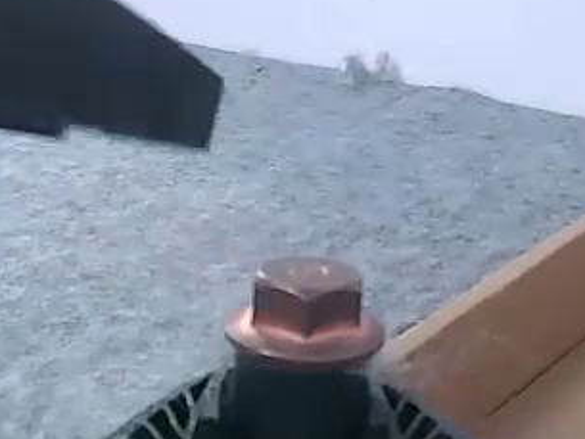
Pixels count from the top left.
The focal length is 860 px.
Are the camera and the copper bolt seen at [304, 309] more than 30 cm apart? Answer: No
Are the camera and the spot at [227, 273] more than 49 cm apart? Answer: No
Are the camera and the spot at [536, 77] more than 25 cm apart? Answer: Yes
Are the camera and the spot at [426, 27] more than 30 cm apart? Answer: Yes
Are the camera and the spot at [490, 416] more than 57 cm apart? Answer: No
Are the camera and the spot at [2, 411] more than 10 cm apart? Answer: Yes
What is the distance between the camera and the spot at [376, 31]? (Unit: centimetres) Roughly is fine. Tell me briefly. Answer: About 50 cm.
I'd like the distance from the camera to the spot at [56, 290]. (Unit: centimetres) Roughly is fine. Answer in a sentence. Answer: It's roughly 32 cm from the lens.
